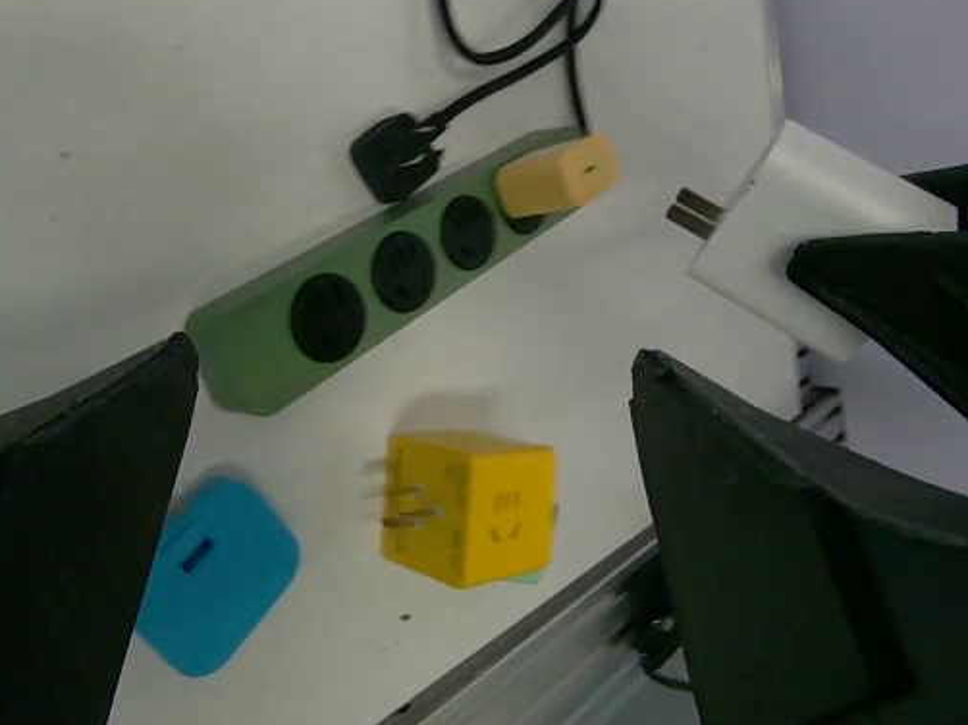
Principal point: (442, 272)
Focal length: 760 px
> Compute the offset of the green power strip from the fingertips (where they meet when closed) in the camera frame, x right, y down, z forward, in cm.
(-5.9, 0.7, 14.7)
